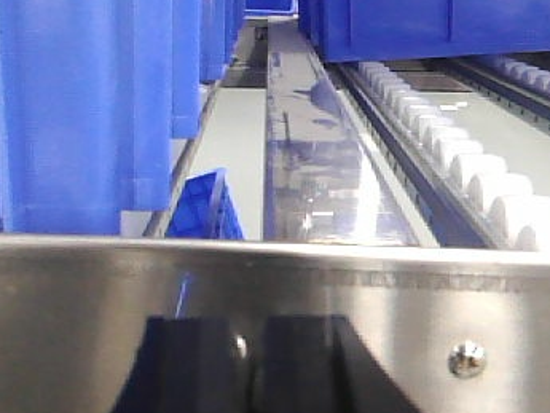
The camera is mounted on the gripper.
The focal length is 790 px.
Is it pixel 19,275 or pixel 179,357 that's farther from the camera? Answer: pixel 19,275
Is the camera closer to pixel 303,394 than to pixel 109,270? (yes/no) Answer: Yes.
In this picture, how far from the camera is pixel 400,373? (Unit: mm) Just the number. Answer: 202
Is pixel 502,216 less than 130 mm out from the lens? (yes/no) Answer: No.
